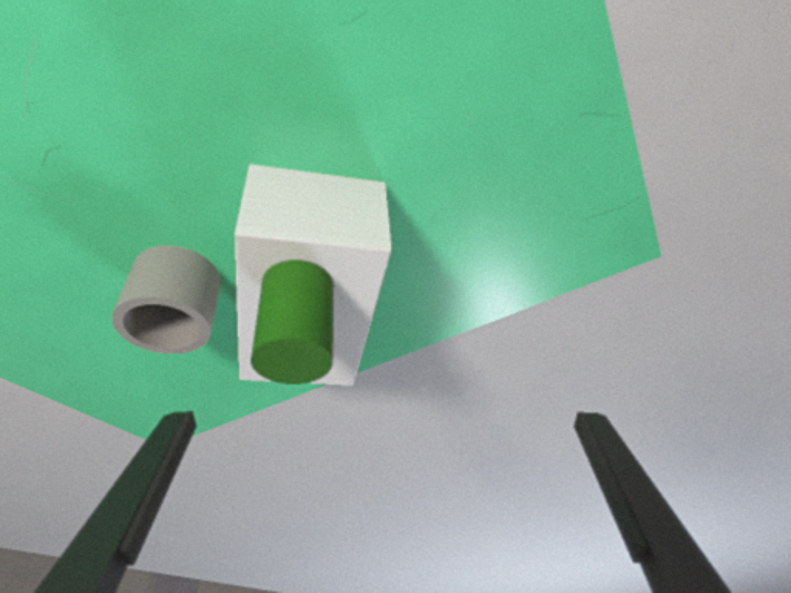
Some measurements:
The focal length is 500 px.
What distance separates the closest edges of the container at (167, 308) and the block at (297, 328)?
1.3 centimetres
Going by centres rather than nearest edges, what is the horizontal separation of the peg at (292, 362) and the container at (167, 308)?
6.9 centimetres
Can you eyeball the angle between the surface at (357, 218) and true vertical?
0°
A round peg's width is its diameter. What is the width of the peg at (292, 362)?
2.6 centimetres
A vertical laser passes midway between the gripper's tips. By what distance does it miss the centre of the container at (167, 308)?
10.8 centimetres
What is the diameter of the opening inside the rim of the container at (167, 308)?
3.0 centimetres
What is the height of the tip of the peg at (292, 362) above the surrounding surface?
3.4 centimetres
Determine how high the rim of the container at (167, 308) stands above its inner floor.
2.8 centimetres
